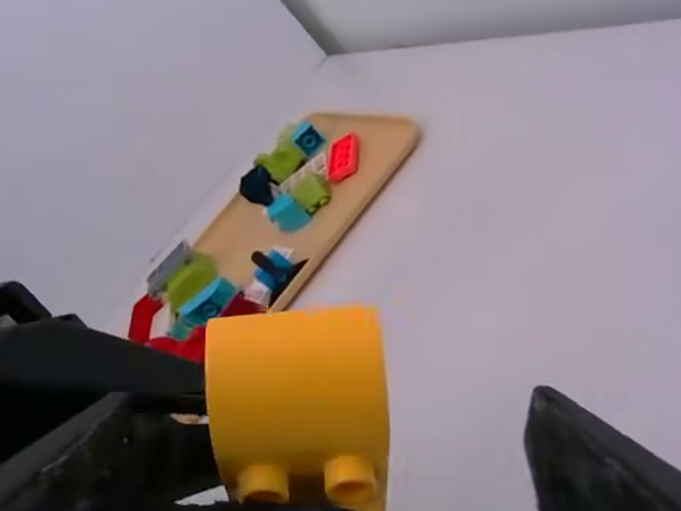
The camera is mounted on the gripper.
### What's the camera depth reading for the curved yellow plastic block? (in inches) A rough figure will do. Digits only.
4

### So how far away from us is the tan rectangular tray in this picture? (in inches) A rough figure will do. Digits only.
22

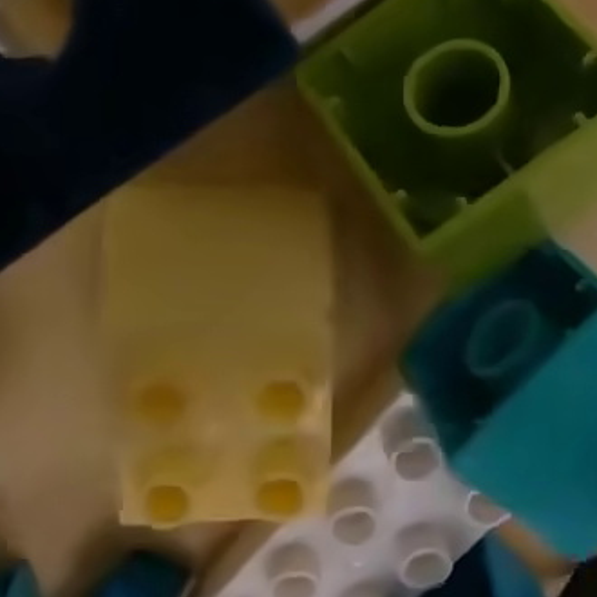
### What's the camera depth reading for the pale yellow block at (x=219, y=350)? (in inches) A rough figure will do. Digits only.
4

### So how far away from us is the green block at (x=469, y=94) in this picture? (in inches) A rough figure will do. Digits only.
4

